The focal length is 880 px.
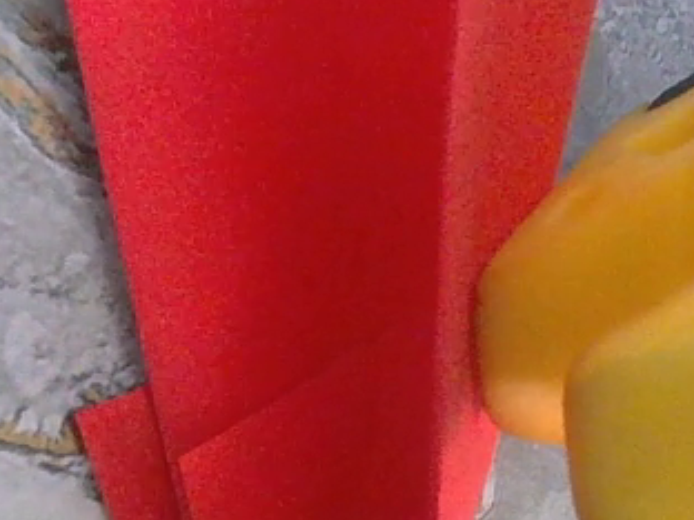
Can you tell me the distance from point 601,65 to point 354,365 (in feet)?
0.21

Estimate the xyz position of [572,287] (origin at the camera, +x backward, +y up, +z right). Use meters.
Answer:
(-0.073, -0.002, 0.019)

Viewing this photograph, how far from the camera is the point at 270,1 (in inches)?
3.37

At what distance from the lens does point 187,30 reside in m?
0.08

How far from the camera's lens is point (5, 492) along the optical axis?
2.75 inches

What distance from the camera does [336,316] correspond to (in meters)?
0.09

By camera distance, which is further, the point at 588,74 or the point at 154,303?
the point at 588,74

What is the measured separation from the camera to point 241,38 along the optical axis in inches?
3.30

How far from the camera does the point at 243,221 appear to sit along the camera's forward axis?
8.3cm

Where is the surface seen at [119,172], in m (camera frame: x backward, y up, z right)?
(-0.077, 0.007, -0.019)

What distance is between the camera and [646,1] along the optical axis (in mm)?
137

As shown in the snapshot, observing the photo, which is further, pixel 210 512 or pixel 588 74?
pixel 588 74

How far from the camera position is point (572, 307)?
0.240 feet

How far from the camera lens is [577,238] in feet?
0.24

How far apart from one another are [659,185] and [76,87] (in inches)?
1.97

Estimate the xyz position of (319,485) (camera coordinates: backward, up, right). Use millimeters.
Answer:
(-86, -23, -3)

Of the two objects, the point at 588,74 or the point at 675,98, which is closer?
the point at 675,98

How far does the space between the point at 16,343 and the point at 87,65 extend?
0.077 feet

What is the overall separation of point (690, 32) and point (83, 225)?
0.362 ft
